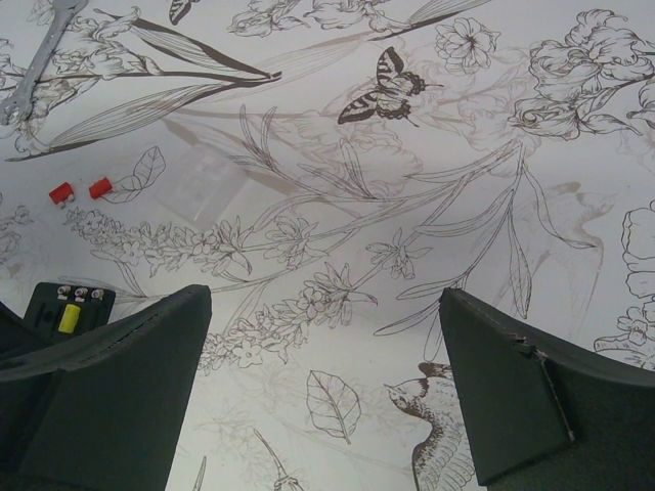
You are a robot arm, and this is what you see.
* **fingertip-to-red fuse at pixel 103,186 lateral offset:** 19.3 cm to the left
* **distance, fingertips to the yellow fuse at pixel 72,314:** 22.3 cm
* **L/R of the wrench w.r.t. gripper:** Left
* **the wrench along-axis distance ahead of gripper:** 28.8 cm
